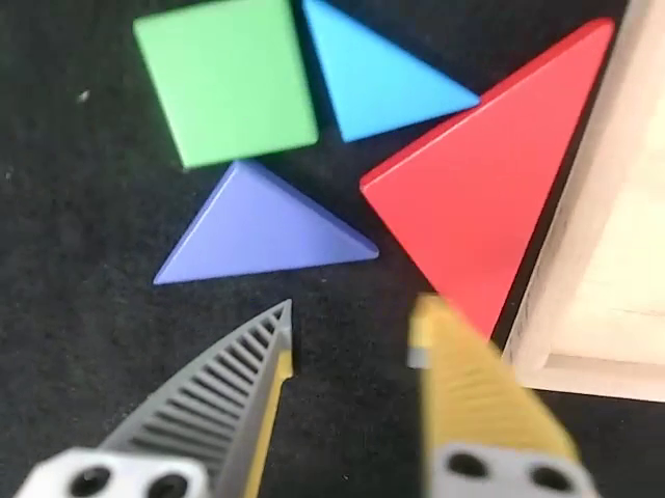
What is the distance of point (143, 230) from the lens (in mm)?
139

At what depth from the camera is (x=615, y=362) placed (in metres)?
0.162

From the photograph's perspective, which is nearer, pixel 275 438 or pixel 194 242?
pixel 194 242

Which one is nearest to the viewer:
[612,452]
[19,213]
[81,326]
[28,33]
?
[28,33]

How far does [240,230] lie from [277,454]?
10.0 cm

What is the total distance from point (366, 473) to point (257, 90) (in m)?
0.154

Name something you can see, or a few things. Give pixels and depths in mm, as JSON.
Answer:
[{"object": "red triangle", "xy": [499, 181], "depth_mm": 127}, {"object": "tray", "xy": [608, 301], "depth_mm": 149}, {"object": "purple triangle", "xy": [255, 227], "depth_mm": 135}]

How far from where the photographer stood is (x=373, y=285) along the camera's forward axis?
148mm

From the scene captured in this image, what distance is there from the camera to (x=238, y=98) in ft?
0.368

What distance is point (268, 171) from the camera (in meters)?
0.132

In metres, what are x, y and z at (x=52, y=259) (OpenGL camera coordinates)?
(-0.082, -0.005, -0.145)

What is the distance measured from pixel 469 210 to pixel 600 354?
3.05 inches

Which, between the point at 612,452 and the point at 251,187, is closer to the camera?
the point at 251,187

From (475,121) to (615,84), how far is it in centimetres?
3.5

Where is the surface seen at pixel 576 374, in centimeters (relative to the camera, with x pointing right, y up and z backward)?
(8.6, -4.4, -16.0)

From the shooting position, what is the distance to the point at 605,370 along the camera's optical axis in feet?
0.527

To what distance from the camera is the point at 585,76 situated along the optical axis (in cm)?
11.5

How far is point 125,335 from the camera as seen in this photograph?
0.519 feet
